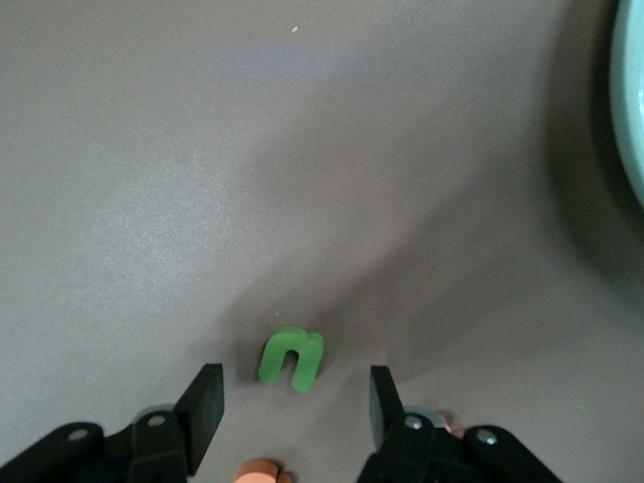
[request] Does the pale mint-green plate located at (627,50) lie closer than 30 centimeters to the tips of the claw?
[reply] Yes.
